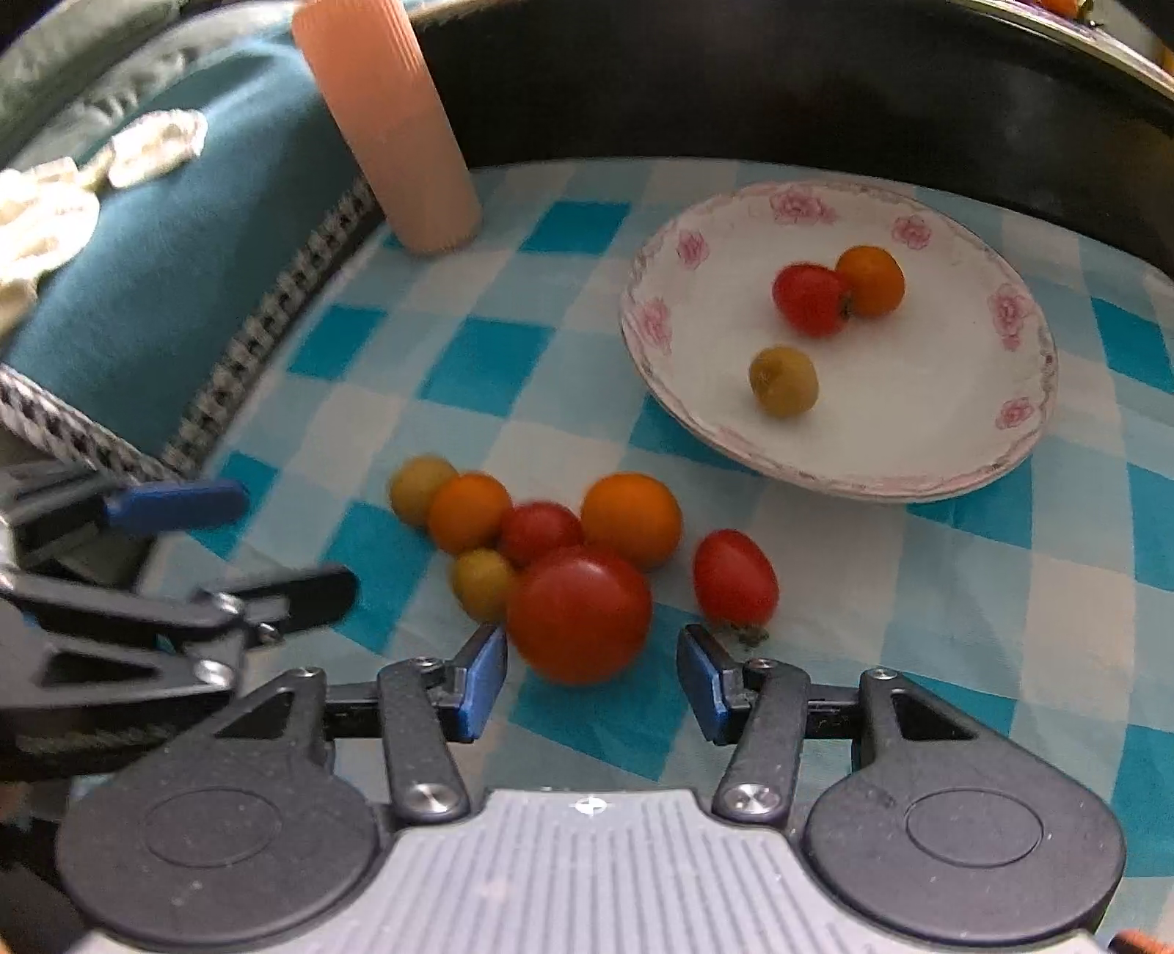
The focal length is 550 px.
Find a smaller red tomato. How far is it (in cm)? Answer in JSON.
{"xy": [734, 577], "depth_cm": 15.9}
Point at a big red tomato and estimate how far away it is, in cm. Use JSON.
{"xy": [580, 613], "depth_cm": 14.8}
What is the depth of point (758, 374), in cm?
18.6
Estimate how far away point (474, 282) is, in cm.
28.8
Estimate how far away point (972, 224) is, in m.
0.222
